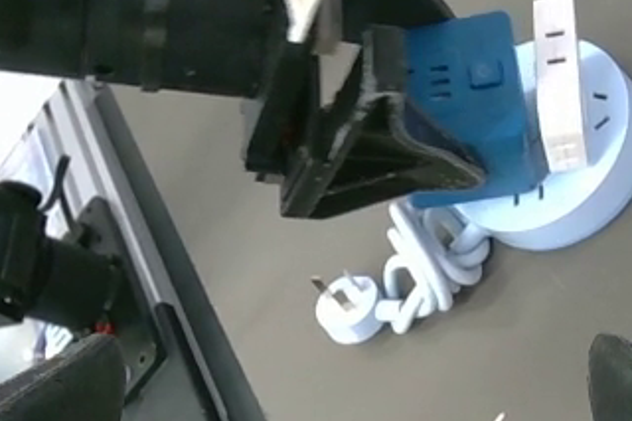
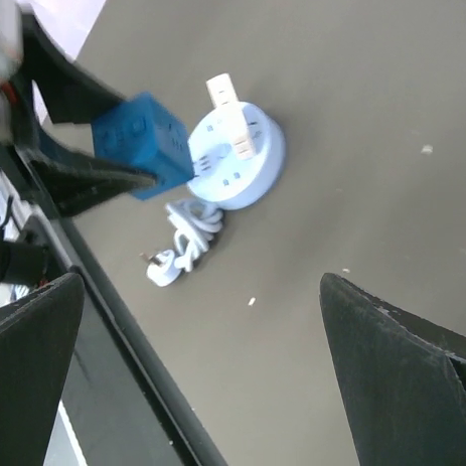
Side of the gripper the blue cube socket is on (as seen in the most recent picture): left
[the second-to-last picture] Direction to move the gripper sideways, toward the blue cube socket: right.
